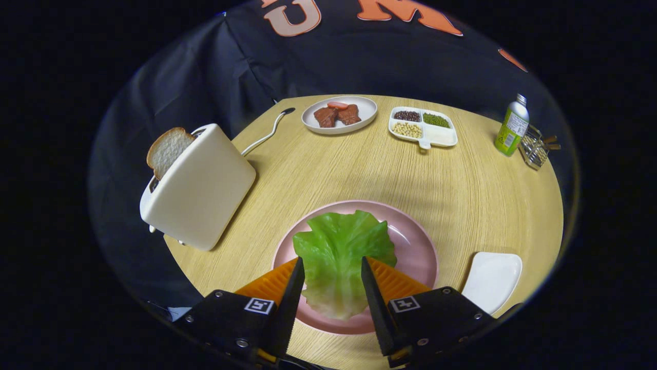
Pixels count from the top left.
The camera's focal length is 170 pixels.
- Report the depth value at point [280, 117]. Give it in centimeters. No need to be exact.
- approx. 53 centimetres
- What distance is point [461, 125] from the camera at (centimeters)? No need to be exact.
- approx. 32 centimetres
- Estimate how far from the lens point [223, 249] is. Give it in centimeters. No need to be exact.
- approx. 26 centimetres
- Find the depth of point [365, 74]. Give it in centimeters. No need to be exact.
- approx. 51 centimetres
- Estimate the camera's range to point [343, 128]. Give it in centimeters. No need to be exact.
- approx. 35 centimetres
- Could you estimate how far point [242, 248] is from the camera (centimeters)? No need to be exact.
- approx. 25 centimetres
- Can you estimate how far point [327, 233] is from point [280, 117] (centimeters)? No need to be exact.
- approx. 54 centimetres
